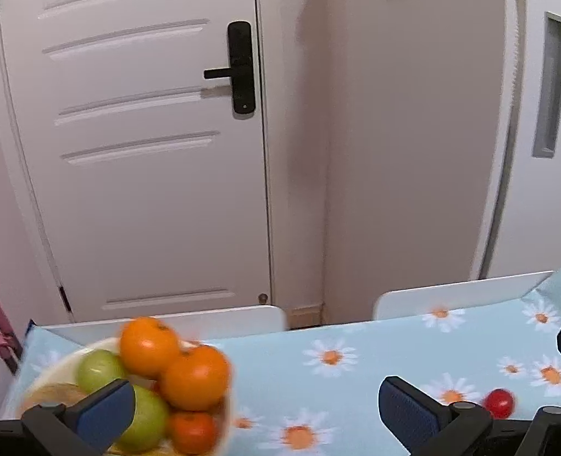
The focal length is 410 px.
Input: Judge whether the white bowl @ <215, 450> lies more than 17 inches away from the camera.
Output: nope
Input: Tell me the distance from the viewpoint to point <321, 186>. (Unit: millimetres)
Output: I'd estimate 1317 millimetres.
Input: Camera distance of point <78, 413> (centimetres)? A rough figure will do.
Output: Point <78, 413> sits about 10 centimetres away.
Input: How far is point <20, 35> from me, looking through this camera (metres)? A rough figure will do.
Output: 0.93 metres or so.
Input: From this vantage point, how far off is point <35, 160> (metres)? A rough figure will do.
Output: That's 1.11 metres.
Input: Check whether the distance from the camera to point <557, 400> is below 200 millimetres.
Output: nope
